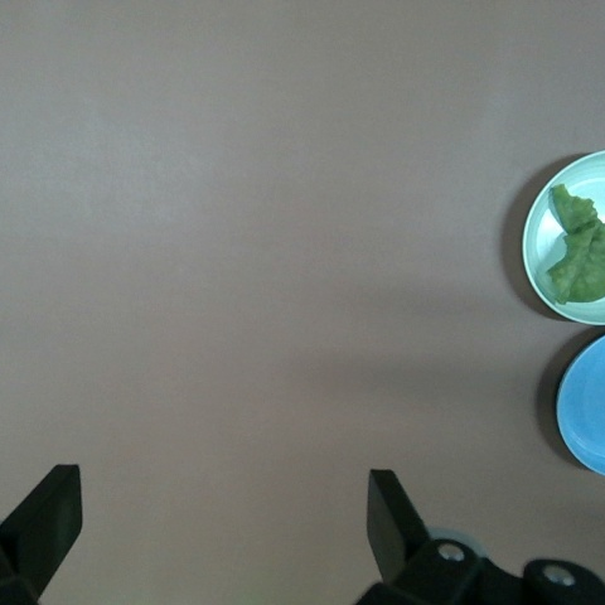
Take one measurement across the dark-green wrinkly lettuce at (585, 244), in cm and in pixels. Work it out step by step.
Real size: about 11.7 cm
Edges: (582, 302), (588, 200)
Apparent size = sqrt((588 - 582)^2 + (302 - 200)^2) = 102 px
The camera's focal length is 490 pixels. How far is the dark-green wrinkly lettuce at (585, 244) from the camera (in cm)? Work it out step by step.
Distance = focal length * real size / apparent size = 490 * 11.7 / 102 = 56.2 cm
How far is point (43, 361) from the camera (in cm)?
61.5
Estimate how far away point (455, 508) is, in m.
0.633
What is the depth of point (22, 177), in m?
0.578
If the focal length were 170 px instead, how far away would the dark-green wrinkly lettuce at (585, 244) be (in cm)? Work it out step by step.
Distance = focal length * real size / apparent size = 170 * 11.7 / 102 = 19.5 cm
